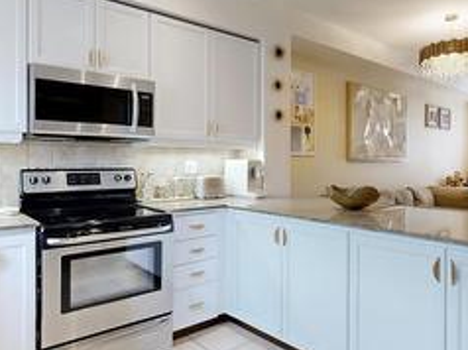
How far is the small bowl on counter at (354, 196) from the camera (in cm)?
257.9
